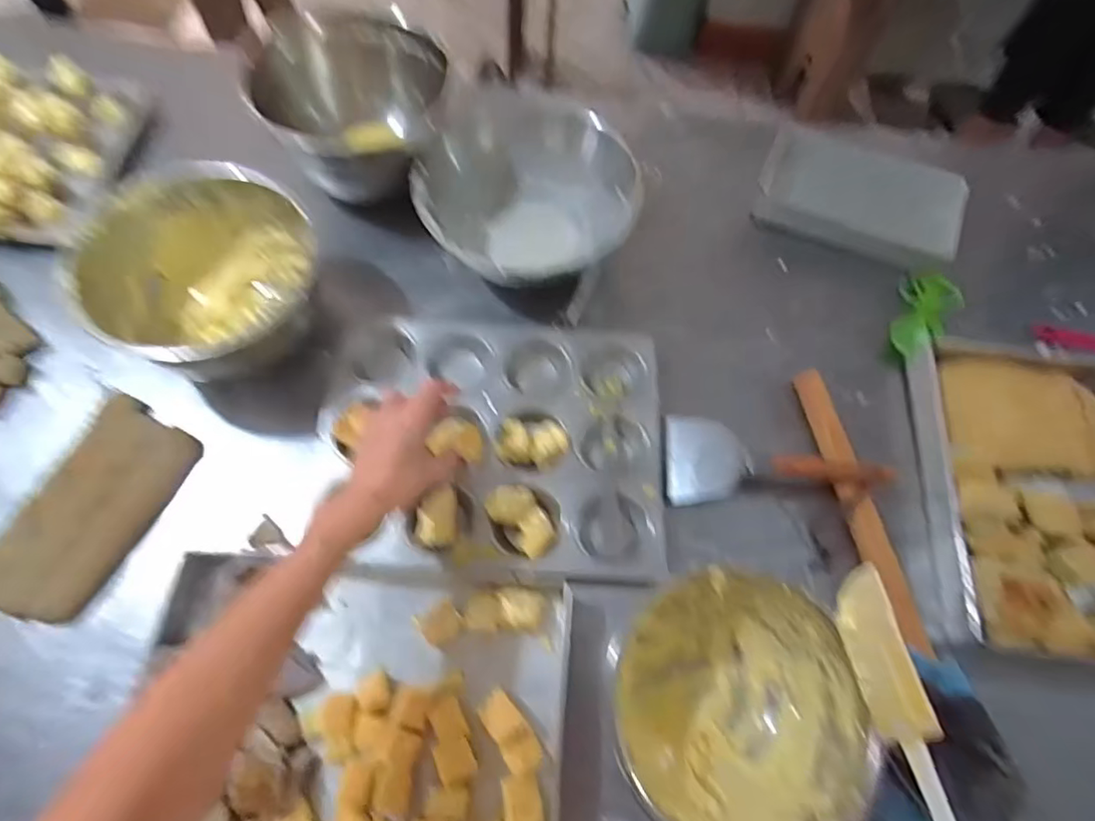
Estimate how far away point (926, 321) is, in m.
0.639
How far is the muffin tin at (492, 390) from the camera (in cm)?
56.1
